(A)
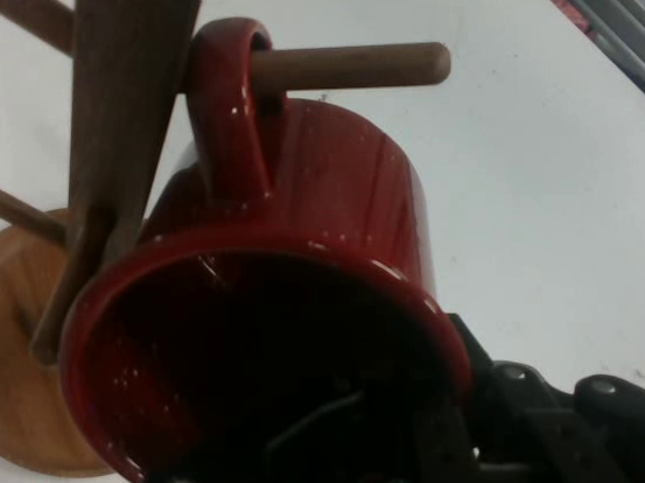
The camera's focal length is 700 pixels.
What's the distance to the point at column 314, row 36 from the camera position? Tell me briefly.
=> Looks like 543 mm.
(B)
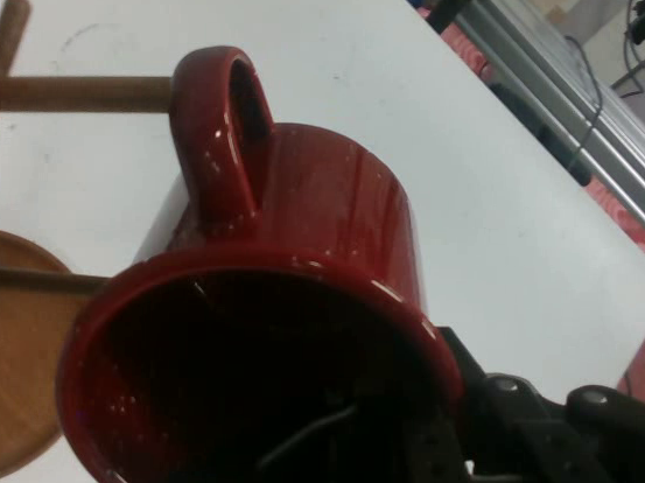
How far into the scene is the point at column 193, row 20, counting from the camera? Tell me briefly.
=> The point at column 193, row 20 sits about 577 mm away.
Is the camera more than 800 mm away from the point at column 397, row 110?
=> nope
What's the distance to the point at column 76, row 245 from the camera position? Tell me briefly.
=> About 460 mm from the camera.
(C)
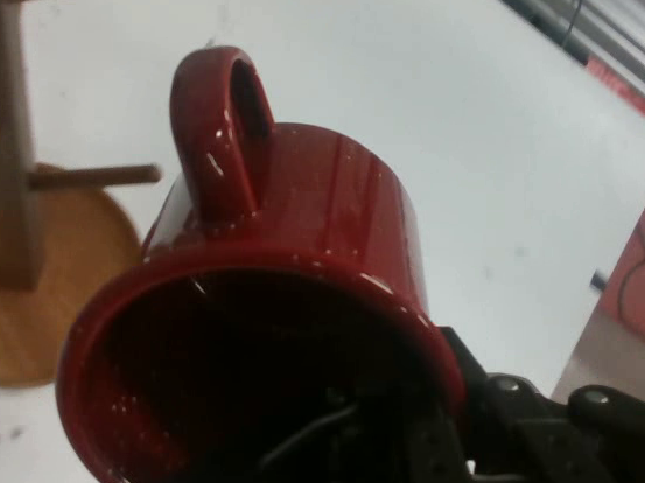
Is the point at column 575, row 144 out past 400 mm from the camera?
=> yep
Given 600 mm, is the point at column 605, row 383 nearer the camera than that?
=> nope
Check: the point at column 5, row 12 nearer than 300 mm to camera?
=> yep
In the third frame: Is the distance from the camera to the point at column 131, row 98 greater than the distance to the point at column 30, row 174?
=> yep
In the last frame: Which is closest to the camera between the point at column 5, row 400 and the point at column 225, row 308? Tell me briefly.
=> The closer one is the point at column 225, row 308.
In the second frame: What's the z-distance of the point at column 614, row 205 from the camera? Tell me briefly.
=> 913 mm from the camera.
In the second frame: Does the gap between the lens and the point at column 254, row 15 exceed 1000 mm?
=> nope
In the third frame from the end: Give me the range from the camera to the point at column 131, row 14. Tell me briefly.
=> Somewhere near 137 mm.
